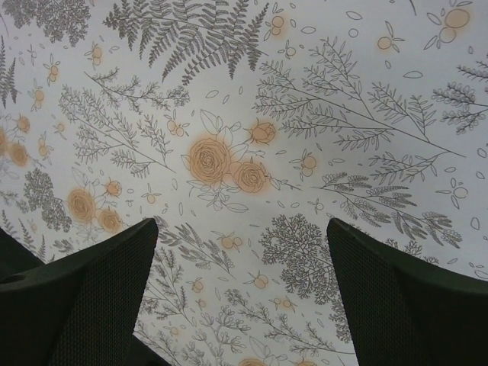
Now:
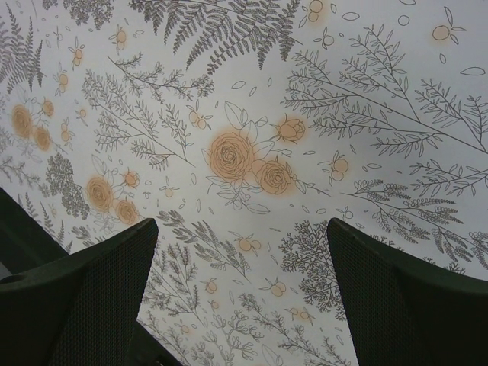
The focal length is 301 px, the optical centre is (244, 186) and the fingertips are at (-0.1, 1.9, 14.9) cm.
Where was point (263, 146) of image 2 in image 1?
[238, 148]
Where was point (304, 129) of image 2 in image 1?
[275, 131]
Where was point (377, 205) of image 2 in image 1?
[344, 195]
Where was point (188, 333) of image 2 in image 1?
[178, 334]
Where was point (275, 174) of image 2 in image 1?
[251, 174]
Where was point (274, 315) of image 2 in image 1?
[258, 307]
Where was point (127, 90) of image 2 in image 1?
[105, 103]
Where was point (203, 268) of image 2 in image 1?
[189, 269]
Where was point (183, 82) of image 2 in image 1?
[160, 94]
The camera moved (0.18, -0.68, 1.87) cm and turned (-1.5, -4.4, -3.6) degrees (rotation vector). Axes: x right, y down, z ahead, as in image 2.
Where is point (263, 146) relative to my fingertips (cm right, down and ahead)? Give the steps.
In image 1: (238, 148)
Lens distortion: small
Corrected for the turn = (238, 148) rotated by (1.5, 4.4, 3.6) degrees = (264, 140)
Parallax in y = 140 - 146 = -6 px, too small to triangulate
Depth by eye ~ 23.6 cm
Right of the camera = (x - centre x) * depth / focal length = (263 - 244) * 23.6 / 301 = 1.5 cm
Down from the camera = (y - centre y) * depth / focal length = (146 - 186) * 23.6 / 301 = -3.1 cm
Offset = (right, down, depth) - fingertips = (1.5, -3.1, 23.6) - (-0.1, 1.9, 14.9) = (1.6, -5.0, 8.7) cm
Would the fingertips close on that exact spot? no
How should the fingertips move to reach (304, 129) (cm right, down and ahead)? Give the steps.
In image 1: (275, 131)
Lens distortion: small
Corrected for the turn = (275, 131) rotated by (1.5, 4.4, 3.6) degrees = (303, 125)
Parallax in y = 125 - 129 = -4 px, too small to triangulate
Depth by eye ~ 22.0 cm
Right of the camera = (x - centre x) * depth / focal length = (304 - 244) * 22.0 / 301 = 4.4 cm
Down from the camera = (y - centre y) * depth / focal length = (129 - 186) * 22.0 / 301 = -4.2 cm
Offset = (right, down, depth) - fingertips = (4.4, -4.2, 22.0) - (-0.1, 1.9, 14.9) = (4.5, -6.1, 7.1) cm
Would the fingertips close on that exact spot? no
